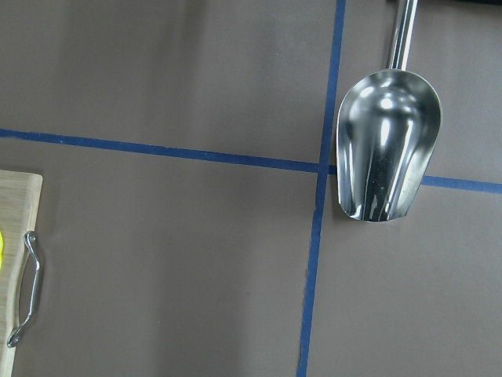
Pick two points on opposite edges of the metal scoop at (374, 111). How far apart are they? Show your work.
Actual size ≈ 9.5 cm
Edges: (339, 111), (441, 111)
Size in the image = 441 - 339 = 102 px
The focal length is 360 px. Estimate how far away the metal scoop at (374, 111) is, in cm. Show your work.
Depth = focal length * actual size / size in the image = 360 * 9.5 / 102 = 33.5 cm
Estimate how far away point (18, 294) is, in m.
0.383
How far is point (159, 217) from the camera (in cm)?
39.0
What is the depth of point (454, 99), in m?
0.387
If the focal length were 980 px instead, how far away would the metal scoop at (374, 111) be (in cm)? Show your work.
Depth = focal length * actual size / size in the image = 980 * 9.5 / 102 = 91.3 cm
